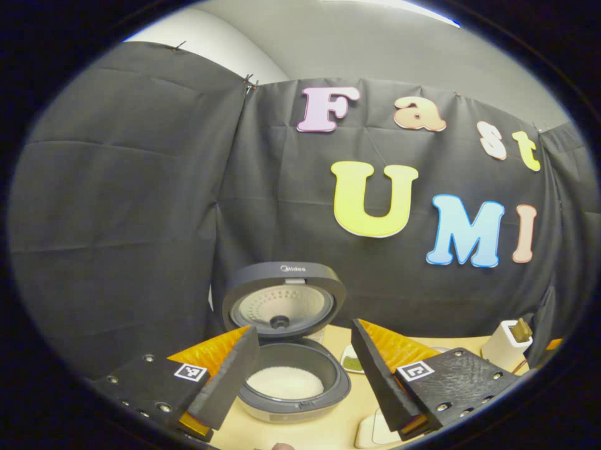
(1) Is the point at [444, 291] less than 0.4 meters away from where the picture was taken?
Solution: No.
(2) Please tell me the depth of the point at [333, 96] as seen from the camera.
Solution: 0.819 meters.
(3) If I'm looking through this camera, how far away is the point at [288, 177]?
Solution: 0.875 meters.
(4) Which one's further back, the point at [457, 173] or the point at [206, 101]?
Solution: The point at [206, 101].
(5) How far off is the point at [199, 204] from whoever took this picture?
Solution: 0.829 meters.
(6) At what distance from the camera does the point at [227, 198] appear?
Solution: 0.930 meters.
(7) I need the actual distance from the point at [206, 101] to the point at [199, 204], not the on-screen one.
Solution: 0.649 meters.
